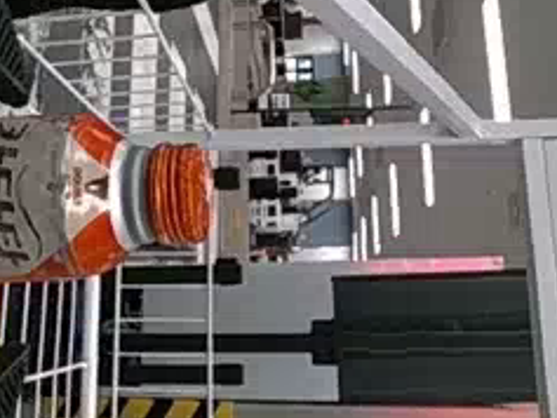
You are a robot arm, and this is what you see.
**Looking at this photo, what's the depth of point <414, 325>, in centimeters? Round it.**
That's 131 cm.

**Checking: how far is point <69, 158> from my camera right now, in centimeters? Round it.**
The depth is 17 cm.

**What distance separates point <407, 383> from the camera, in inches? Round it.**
Depth: 51 in.

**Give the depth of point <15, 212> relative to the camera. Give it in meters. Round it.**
Around 0.16 m.

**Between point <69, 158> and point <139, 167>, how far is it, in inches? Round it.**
Best guess: 1 in.

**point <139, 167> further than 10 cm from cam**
yes

